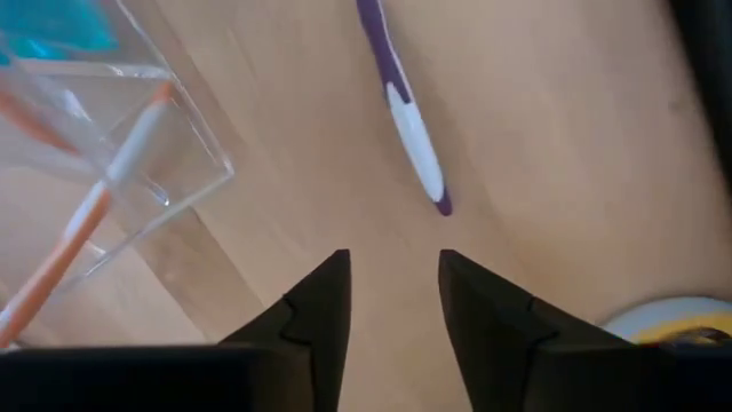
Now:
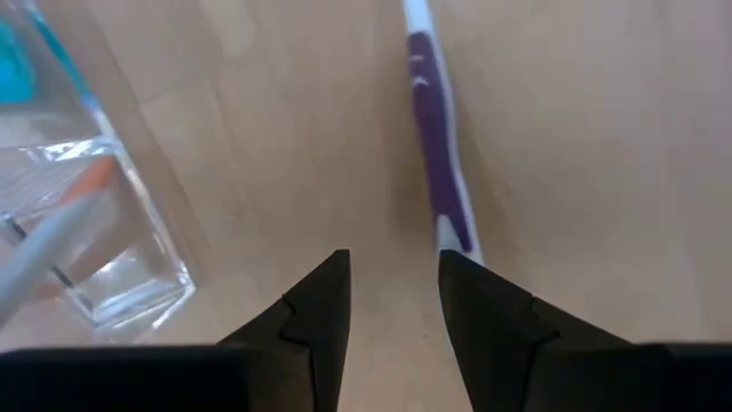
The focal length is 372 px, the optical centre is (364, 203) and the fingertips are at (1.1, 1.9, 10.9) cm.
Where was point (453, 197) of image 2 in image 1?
[393, 67]
